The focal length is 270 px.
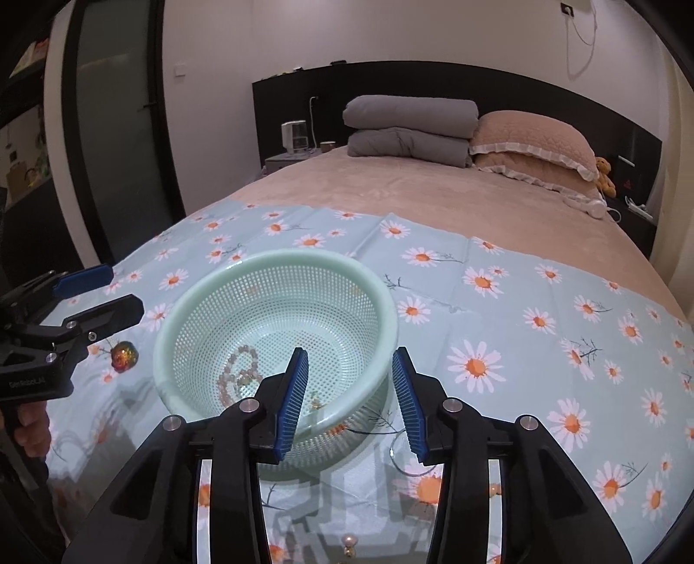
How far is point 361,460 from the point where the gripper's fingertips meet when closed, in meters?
0.115

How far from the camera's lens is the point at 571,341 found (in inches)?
9.88

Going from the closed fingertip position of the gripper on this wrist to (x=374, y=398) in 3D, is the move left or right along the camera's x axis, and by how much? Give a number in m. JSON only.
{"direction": "right", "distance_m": 0.025}

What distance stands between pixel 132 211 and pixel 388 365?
1.760 m

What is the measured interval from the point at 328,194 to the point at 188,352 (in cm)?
59.9

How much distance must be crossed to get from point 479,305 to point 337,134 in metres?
1.684

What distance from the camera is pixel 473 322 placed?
294 millimetres

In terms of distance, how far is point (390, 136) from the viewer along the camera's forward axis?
3.568 ft

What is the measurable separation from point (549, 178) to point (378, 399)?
1.253m

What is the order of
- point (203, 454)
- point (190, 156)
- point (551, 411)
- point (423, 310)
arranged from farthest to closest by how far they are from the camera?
point (190, 156)
point (423, 310)
point (551, 411)
point (203, 454)

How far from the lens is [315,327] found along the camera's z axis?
297 millimetres

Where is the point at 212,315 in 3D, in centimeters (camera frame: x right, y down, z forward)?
(-14.4, 2.9, 26.1)

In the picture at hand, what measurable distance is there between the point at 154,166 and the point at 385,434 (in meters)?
1.833

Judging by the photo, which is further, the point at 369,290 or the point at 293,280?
the point at 293,280

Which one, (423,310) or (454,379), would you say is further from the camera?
(423,310)

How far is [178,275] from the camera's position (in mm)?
407

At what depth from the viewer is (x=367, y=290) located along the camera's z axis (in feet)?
0.769

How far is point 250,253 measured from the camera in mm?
437

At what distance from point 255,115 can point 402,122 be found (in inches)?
56.14

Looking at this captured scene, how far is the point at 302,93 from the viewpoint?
152.3 cm

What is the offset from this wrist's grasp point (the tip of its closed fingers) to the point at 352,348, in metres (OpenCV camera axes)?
(0.005, 0.025, 0.139)

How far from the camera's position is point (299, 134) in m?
1.503

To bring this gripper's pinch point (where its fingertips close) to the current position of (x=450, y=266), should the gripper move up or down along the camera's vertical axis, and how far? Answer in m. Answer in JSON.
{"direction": "up", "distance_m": 0.070}

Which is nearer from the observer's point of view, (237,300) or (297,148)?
(237,300)

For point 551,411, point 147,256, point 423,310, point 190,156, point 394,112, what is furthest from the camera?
point 190,156

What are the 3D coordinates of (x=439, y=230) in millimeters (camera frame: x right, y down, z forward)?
(180, -112, 488)

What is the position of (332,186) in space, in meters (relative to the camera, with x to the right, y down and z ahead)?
(-0.043, -0.309, 0.769)
